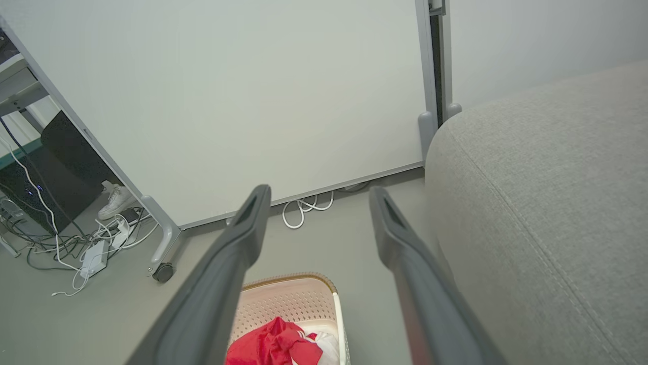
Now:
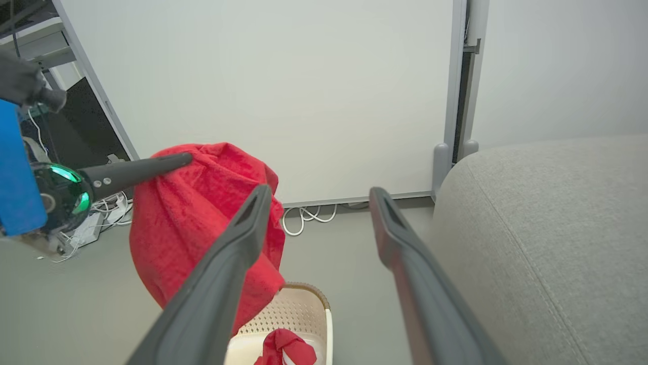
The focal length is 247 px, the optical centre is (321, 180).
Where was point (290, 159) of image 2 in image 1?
[278, 154]
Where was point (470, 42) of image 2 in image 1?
[435, 4]
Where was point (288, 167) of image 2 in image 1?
[277, 162]
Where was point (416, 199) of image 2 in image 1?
[409, 172]
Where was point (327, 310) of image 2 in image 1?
[334, 294]
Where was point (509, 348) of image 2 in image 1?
[507, 299]
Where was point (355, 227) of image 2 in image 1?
[353, 212]
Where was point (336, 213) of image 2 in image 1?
[333, 199]
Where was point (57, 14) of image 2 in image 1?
[18, 51]
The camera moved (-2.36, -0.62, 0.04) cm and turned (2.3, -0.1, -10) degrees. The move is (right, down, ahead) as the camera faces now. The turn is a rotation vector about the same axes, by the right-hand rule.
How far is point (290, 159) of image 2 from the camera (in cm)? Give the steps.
Same point in image 1: (278, 154)
Lens distortion: small
Corrected for the turn = (278, 154) rotated by (-2.3, 0.1, 10) degrees = (283, 157)
Parallax in x = 283 - 290 = -7 px, too small to triangulate
Estimated depth ≈ 77.1 cm
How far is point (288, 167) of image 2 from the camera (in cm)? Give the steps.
Same point in image 1: (277, 162)
Lens distortion: small
Corrected for the turn = (277, 162) rotated by (-2.3, 0.1, 10) degrees = (280, 165)
Parallax in x = 280 - 288 = -8 px, too small to triangulate
Estimated depth ≈ 78.4 cm
